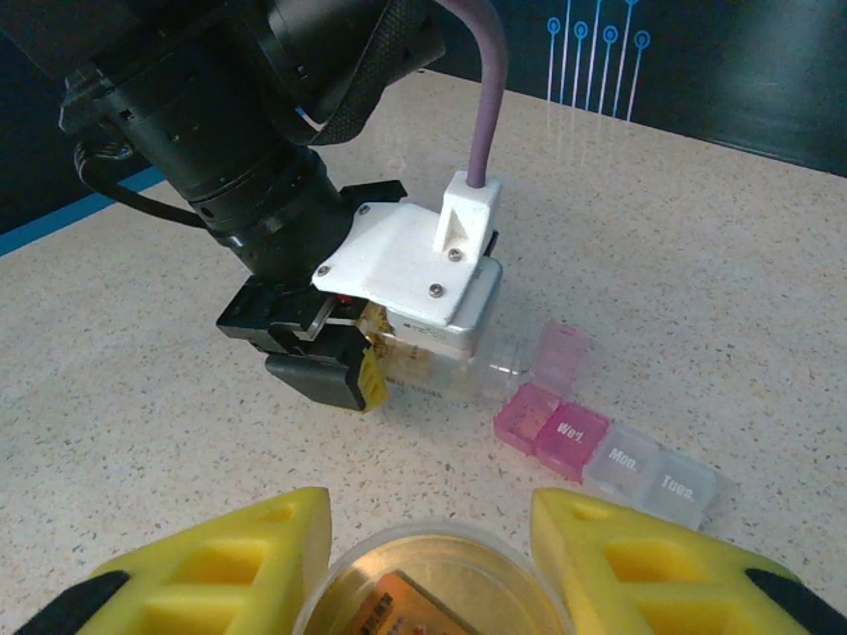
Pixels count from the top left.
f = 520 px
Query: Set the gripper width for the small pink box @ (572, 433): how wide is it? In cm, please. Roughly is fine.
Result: 3 centimetres wide.
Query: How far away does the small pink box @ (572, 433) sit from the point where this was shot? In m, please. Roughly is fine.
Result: 0.29 metres.
